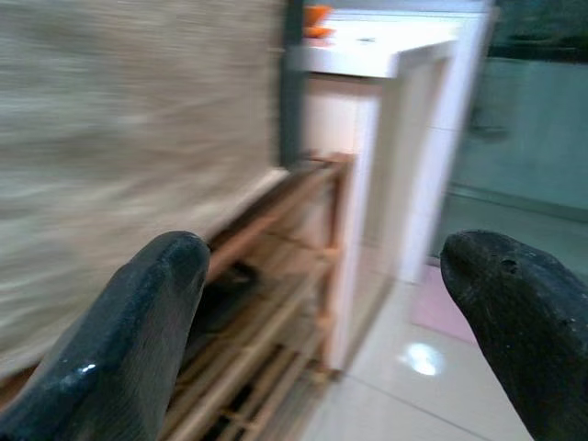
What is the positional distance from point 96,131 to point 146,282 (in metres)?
0.190

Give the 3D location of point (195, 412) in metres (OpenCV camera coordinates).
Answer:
(-0.115, 0.225, 0.421)

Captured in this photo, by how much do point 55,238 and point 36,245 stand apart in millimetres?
10

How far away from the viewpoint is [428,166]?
98.3 cm

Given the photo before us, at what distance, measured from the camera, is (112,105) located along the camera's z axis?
227mm

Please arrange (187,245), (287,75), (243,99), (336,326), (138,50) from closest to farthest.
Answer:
(187,245) < (138,50) < (243,99) < (287,75) < (336,326)

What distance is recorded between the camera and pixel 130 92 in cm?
23.5

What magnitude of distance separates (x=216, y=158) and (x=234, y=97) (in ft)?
0.189

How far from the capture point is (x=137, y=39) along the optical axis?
0.759ft

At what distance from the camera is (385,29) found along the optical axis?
84.3 cm

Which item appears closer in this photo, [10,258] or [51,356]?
[51,356]

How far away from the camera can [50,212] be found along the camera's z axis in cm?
20.9

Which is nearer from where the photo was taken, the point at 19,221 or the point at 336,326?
the point at 19,221

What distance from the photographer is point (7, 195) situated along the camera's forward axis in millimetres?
191

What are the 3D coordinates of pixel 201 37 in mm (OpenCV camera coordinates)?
(-71, -136, 277)

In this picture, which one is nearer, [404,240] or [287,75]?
[287,75]

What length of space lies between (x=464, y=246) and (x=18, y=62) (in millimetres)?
219

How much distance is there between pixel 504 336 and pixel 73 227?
23.0cm

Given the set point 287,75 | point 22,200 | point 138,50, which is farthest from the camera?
point 287,75

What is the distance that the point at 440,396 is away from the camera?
863 millimetres

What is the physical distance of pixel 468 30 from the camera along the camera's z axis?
85.7 centimetres

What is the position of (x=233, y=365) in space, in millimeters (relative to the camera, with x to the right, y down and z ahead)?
(-80, 195, 479)
